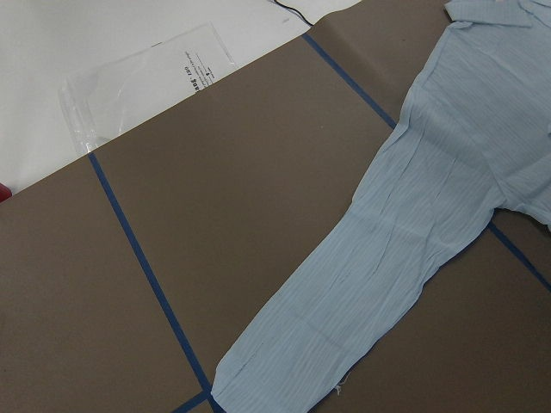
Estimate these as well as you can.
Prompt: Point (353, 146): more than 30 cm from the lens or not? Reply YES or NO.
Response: YES

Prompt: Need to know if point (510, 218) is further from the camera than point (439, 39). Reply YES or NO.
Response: NO

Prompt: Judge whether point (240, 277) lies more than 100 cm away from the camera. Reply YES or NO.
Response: NO

